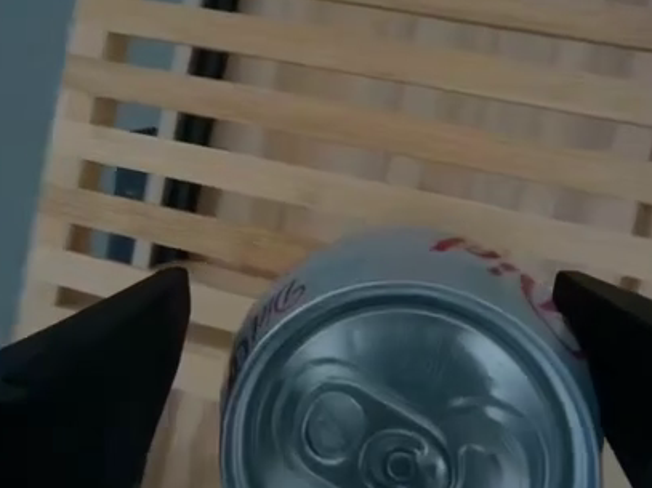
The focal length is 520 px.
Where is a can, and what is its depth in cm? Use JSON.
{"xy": [407, 386], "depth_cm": 8.5}
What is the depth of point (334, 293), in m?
0.087
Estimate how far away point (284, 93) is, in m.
0.199
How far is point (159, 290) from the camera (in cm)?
9.0
